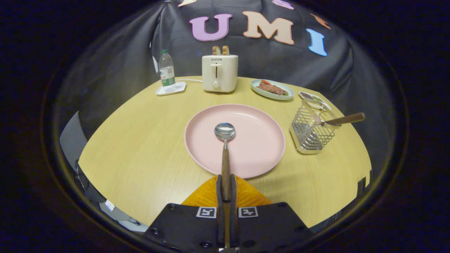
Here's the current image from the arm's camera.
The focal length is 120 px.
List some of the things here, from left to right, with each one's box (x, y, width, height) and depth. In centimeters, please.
1. small white dish: [155, 82, 31, 14], 47.4 cm
2. plastic bottle: [159, 50, 17, 42], 36.3 cm
3. pink plate: [184, 104, 101, 75], 23.4 cm
4. white toaster: [202, 55, 36, 37], 35.0 cm
5. small white dish: [251, 79, 44, 21], 49.1 cm
6. cooked meat: [257, 80, 30, 15], 43.6 cm

